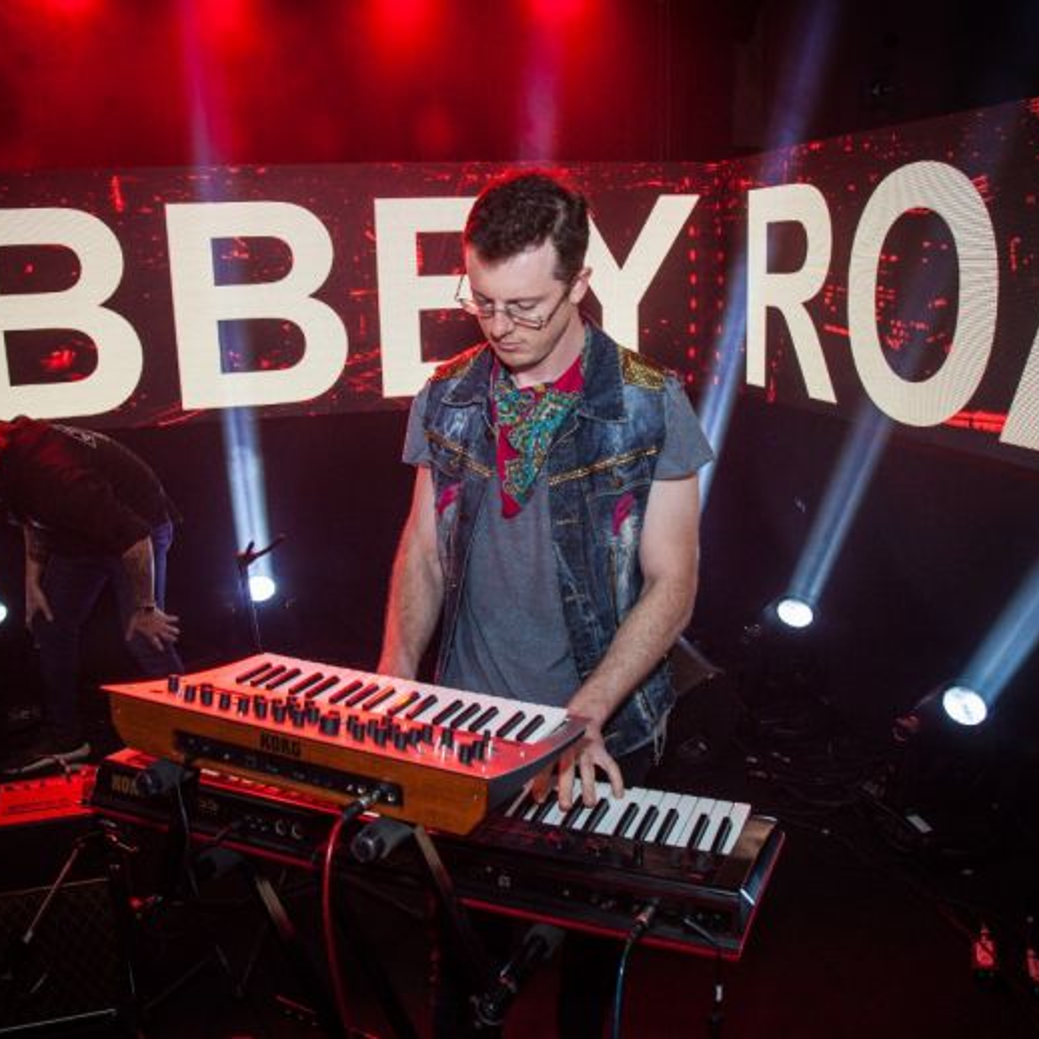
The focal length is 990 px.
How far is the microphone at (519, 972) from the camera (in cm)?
164.6
